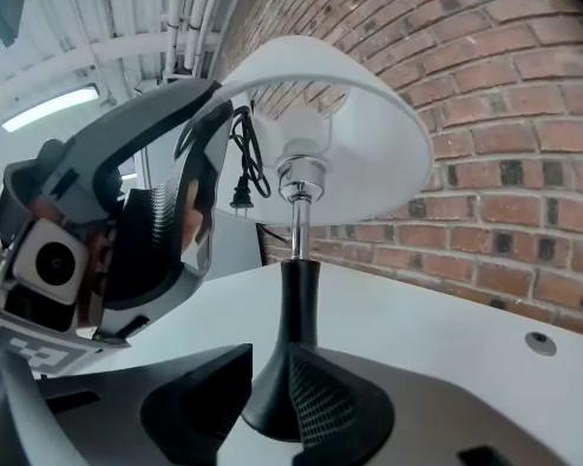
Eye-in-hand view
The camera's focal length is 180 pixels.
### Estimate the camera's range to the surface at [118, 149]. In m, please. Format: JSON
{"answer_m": 0.074}

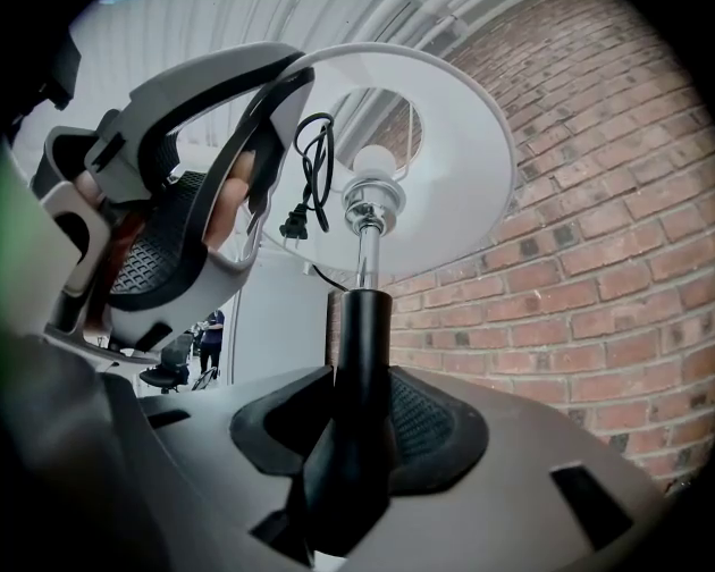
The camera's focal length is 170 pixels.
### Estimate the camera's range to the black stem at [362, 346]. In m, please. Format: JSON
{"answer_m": 0.098}

